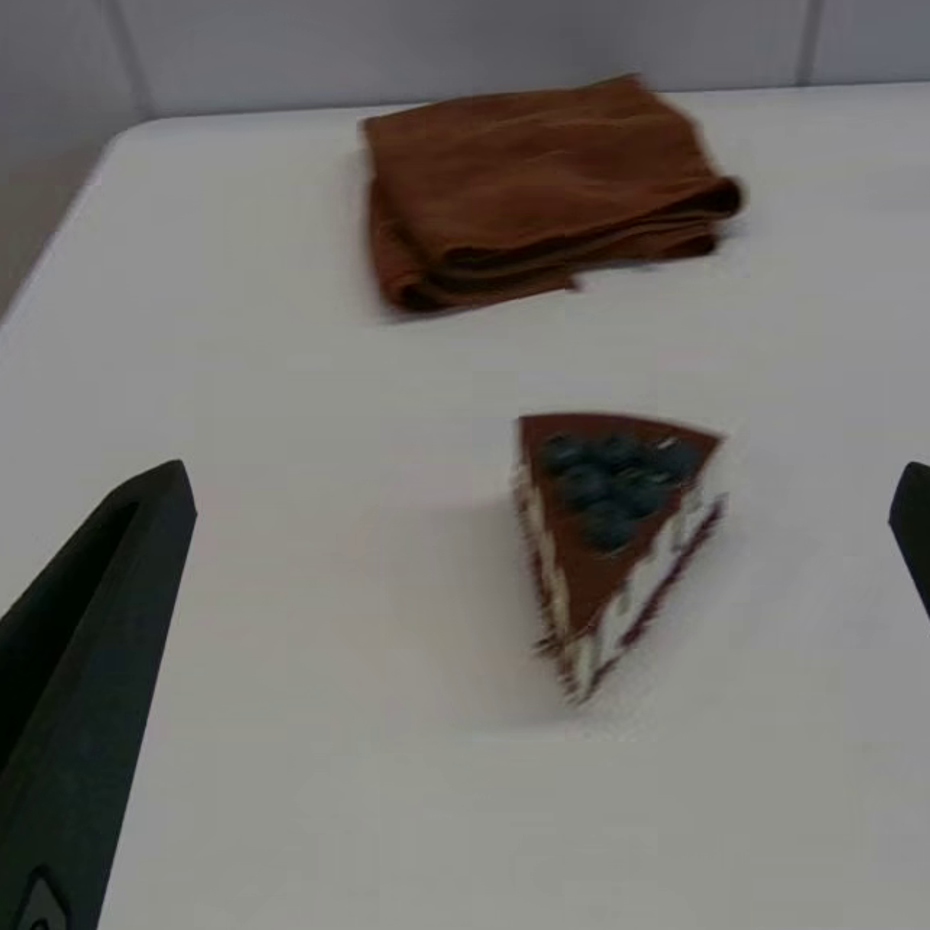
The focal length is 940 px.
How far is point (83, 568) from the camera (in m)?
0.10
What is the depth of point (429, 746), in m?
0.29
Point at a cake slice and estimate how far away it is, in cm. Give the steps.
Location: (617, 483)
Edges: (614, 415), (626, 649)
Size in the image = sqrt((626 - 614)^2 + (649 - 415)^2) = 234 px
Physical size: about 7.7 cm
Distance = focal length * physical size / size in the image = 940 * 7.7 / 234 = 30.9 cm
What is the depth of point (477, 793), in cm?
27.8
